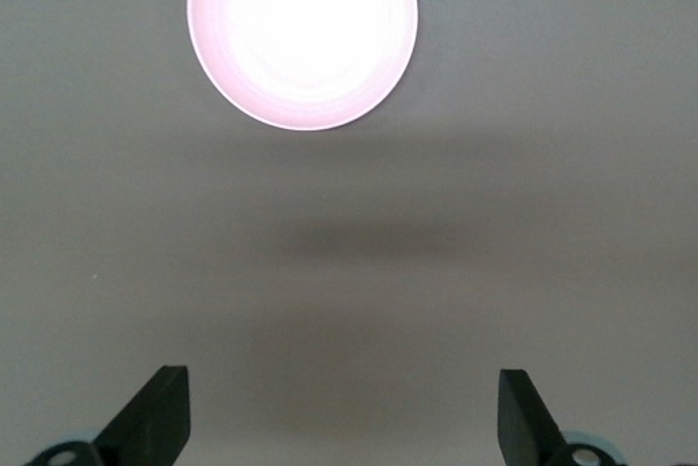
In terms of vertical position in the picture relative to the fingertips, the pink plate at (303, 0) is further up.
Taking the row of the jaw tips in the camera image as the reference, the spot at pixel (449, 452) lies below it.
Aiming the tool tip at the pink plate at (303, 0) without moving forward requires 0.06m to the left and 0.19m up.
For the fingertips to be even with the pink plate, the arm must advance 0.32m.
